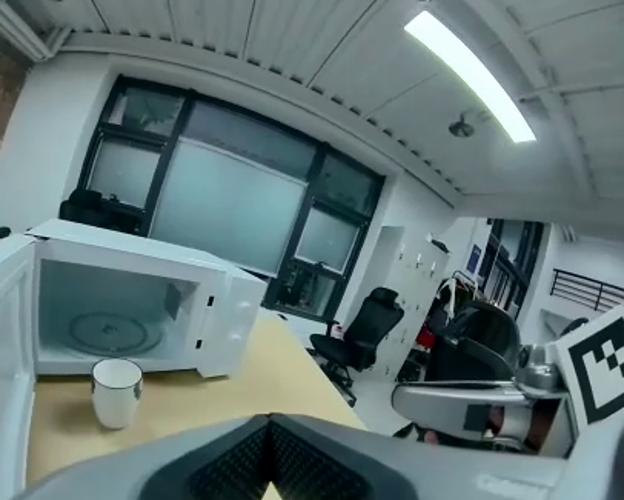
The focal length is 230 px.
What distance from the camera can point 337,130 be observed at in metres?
2.832

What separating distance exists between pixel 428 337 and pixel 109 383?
12.956ft

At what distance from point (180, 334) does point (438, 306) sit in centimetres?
401.5

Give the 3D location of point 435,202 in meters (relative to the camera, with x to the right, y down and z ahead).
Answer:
(1.890, -0.772, 3.572)

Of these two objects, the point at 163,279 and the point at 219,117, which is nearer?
the point at 163,279

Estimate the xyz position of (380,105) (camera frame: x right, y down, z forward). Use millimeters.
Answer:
(783, -1592, 2502)

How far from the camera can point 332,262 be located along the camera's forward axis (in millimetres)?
3259

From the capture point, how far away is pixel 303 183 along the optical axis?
10.024 feet

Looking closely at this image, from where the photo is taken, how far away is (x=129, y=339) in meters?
0.368

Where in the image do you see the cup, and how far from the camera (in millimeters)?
[114,393], 187 millimeters

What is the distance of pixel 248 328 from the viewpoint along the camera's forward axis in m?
0.470

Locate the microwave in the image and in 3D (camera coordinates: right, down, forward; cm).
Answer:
(134, 319), at (-44.4, 15.8, 45.4)

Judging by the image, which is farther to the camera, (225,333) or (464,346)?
(464,346)

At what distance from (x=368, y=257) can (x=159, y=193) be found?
2.711 meters

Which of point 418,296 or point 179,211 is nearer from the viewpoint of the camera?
point 179,211

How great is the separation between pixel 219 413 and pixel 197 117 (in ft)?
10.234

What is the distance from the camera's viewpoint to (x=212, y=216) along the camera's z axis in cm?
260.6

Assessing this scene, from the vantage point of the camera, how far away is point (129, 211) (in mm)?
2121

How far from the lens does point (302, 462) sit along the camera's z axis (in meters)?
0.066
